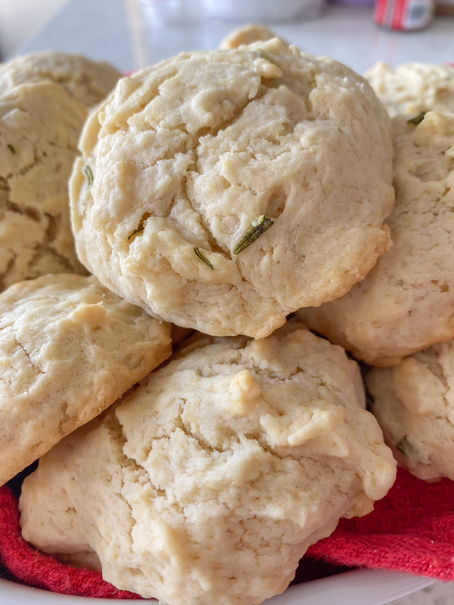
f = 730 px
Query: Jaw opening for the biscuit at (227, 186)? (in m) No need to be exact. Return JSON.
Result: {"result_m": 0.07}
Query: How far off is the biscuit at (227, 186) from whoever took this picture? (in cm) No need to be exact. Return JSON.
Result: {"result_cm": 16}
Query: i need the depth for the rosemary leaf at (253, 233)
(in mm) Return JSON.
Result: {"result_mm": 157}
